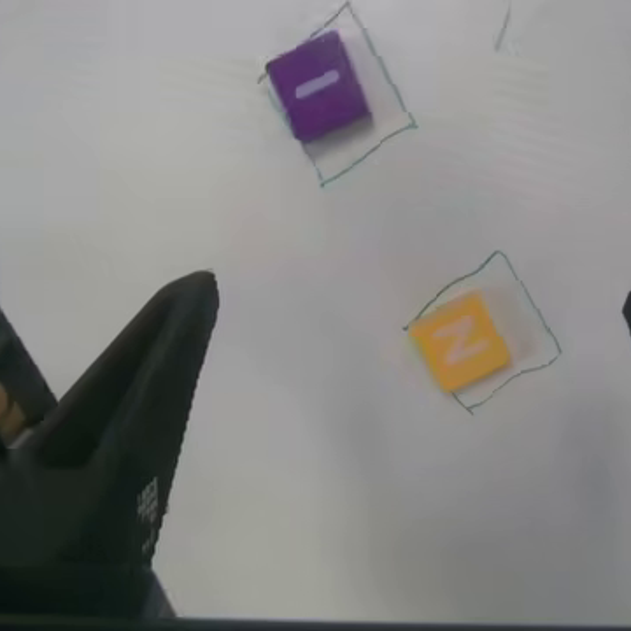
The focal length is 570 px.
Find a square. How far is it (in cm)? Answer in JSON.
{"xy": [463, 349], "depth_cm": 22.5}
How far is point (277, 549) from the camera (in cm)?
26.7
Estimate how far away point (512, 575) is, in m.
0.255
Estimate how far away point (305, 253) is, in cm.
23.7
